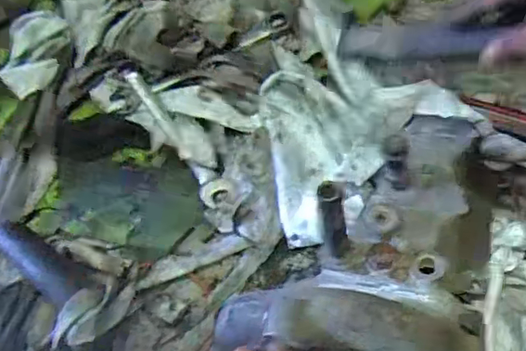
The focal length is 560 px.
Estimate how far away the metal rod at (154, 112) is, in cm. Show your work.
Edge pixels: (127, 71), (181, 150)
Physical size ~ 10.1 cm
Apparent size = sqrt((181 - 127)**2 + (150 - 71)**2) = 96 px
Distance = focal length * physical size / apparent size = 560 * 10.1 / 96 = 58.9 cm
